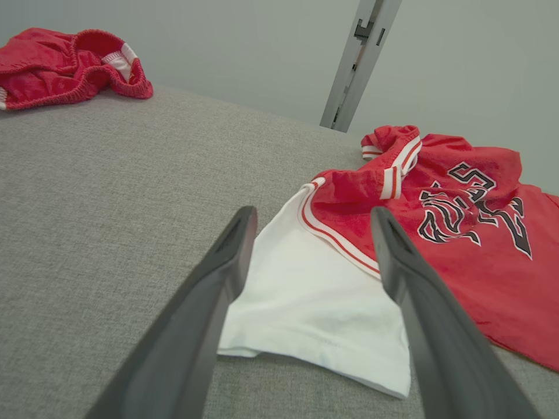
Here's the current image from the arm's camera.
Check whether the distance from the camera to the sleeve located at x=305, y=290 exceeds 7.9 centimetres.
yes
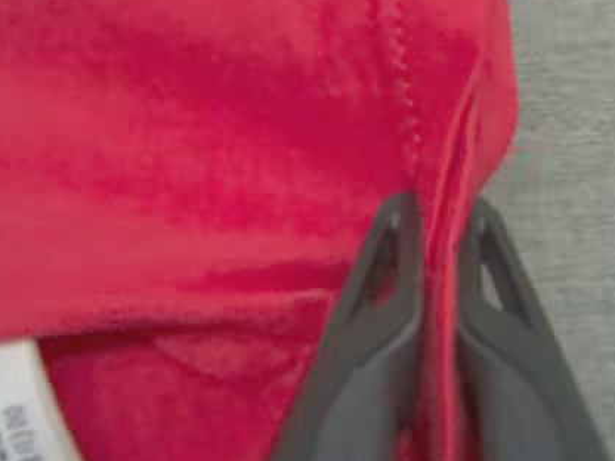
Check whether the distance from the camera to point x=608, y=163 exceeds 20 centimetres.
no
